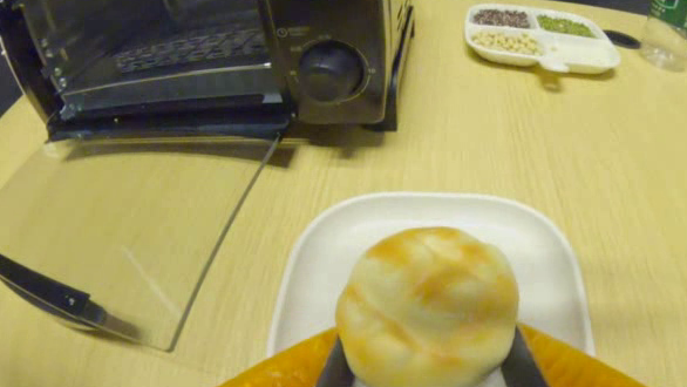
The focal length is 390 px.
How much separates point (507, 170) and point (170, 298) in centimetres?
20.8

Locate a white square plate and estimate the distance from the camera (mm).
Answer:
[387,222], 191 mm

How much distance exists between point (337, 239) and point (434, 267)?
0.080 metres

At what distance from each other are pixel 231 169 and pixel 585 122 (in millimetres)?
248

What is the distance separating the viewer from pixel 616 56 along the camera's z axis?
0.254 m

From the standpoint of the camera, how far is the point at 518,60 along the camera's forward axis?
27.4 cm

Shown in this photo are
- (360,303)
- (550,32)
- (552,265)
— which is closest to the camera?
(360,303)

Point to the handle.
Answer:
[42, 291]

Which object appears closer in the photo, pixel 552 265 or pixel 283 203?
pixel 552 265

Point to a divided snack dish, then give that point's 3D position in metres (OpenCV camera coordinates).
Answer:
(541,38), at (0.177, -0.167, 0.288)

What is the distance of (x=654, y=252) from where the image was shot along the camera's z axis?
0.466ft

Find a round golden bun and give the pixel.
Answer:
(427,310)

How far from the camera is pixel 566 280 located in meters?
0.142

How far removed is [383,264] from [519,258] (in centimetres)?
7.7

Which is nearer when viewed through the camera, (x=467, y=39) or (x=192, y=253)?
(x=192, y=253)

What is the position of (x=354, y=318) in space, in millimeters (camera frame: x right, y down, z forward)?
(2, 48, 121)

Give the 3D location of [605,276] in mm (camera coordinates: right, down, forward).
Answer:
(121, 46, 143)

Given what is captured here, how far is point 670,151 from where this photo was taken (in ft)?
0.605

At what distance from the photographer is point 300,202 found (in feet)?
0.706

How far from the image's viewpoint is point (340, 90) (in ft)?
0.668

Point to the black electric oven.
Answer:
[199, 15]

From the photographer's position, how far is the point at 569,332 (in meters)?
0.126
